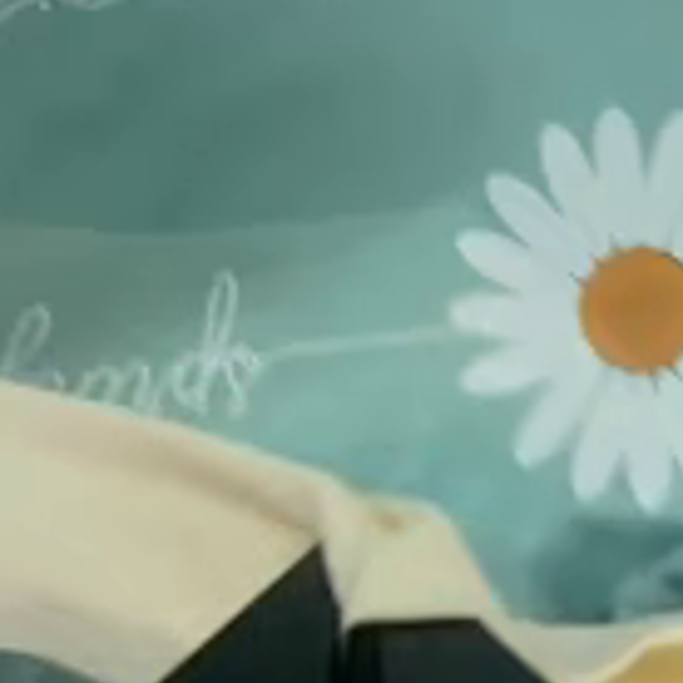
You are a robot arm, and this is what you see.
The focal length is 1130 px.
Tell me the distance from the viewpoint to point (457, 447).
approx. 15.1in

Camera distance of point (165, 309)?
approx. 15.1in

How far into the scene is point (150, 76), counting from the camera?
approx. 14.6in

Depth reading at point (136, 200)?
approx. 14.9in

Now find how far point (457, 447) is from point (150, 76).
approx. 6.3in

